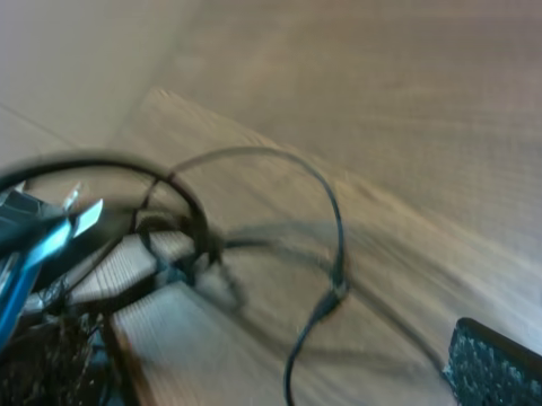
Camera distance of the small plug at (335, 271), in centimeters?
36.1 centimeters.
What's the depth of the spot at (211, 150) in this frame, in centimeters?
59.7 centimeters.
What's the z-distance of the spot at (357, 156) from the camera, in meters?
0.407 meters.
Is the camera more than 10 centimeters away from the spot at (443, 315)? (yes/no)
Yes.
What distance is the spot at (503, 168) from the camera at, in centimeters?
30.5 centimeters.
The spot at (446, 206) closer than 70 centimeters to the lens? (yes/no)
Yes.
